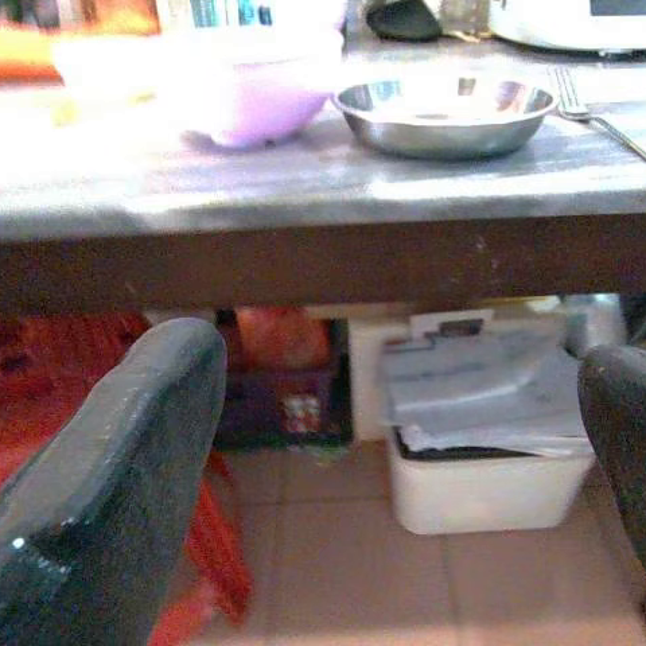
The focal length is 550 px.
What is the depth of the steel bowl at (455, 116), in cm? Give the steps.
Actual span ≈ 12.7 cm
Edges: (345, 116), (544, 116)
Span in pixels = 544 - 345 = 199 px
Depth = focal length × actual span / span in pixels = 550 × 12.7 / 199 = 35.1 cm
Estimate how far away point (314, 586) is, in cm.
87.2
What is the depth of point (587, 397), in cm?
10.0
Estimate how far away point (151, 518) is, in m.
0.068
